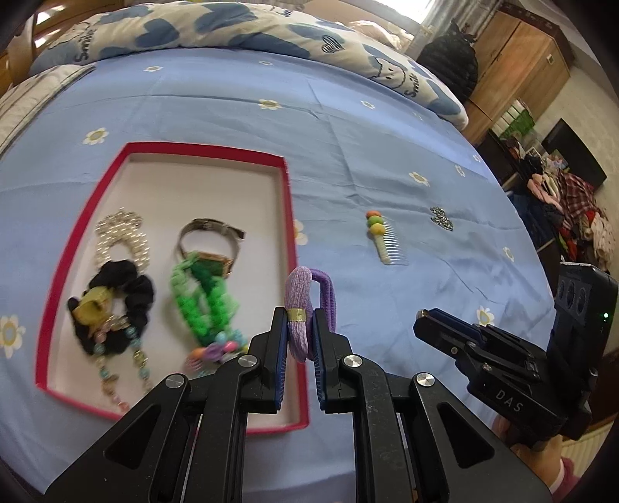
The distance of the watch at column 209, row 240 from the red tray at column 288, row 201 is about 9.1 cm.
Taking depth into account, the spot at column 276, row 395 and the blue flowered bedsheet at column 348, row 135 are 45.6 cm apart.
In this image, the depth of the watch at column 209, row 240 is roughly 21.8 cm.
The z-distance from the camera to the black scrunchie at column 115, row 302 is 15.2 cm.
